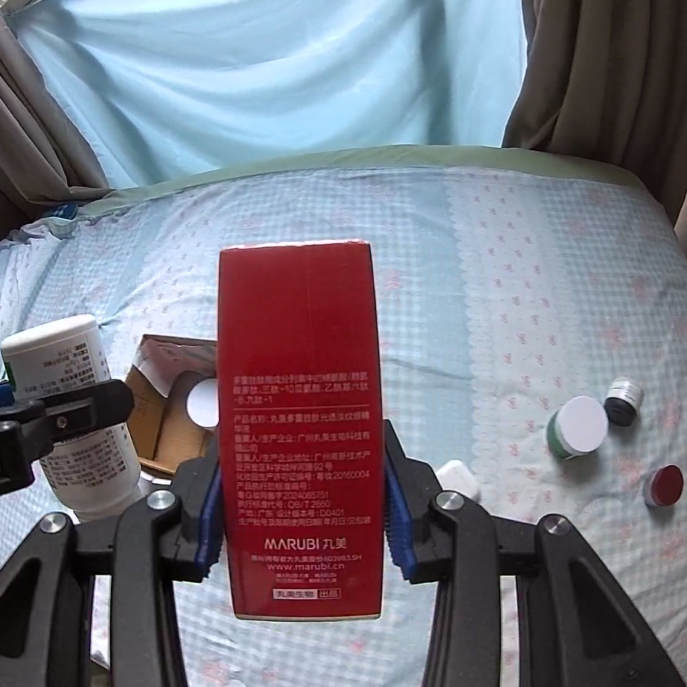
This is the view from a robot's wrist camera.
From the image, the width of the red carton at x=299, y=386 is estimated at 4.0 cm.
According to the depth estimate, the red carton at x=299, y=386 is 8.9 cm from the camera.
